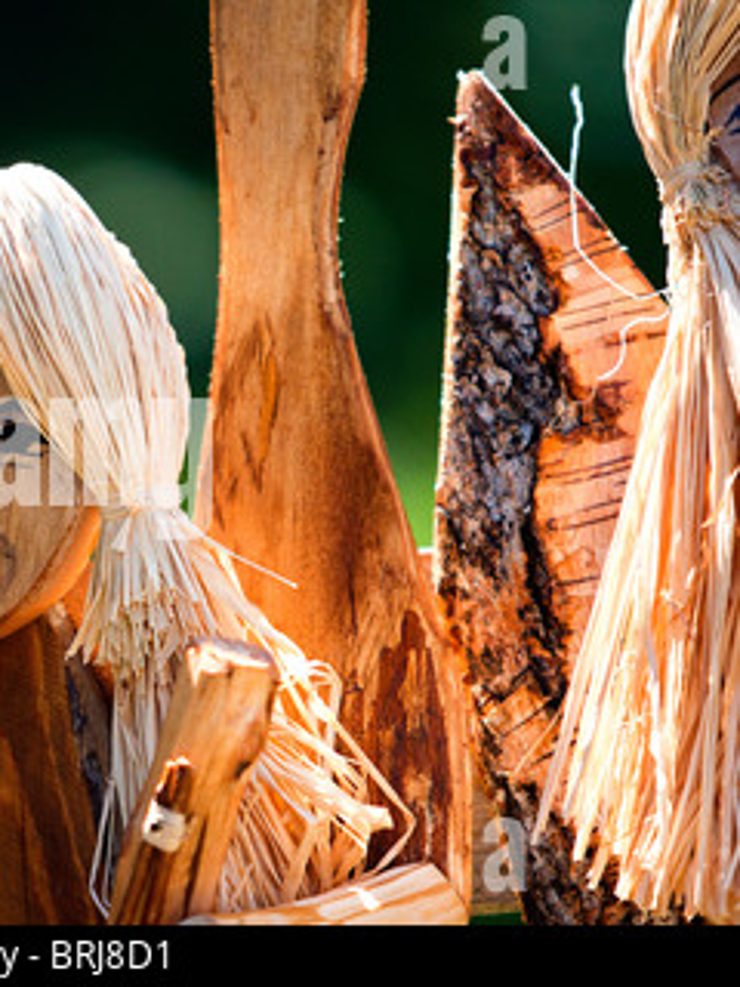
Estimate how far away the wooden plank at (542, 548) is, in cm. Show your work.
Edges: (563, 169), (526, 916)
Actual size ≈ 16.7 cm
Size in pixels = √((563 − 526)² + (916 − 169)²) = 748 px
Focal length ≈ 3920 px
Depth = focal length × actual size / size in pixels = 3920 × 16.7 / 748 = 87.5 cm
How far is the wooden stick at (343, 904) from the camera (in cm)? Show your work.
Edges: (182, 922), (468, 922)
Actual size ≈ 5.9 cm
Size in pixels = 468 − 182 = 286 px
Depth = focal length × actual size / size in pixels = 3920 × 5.9 / 286 = 80.9 cm
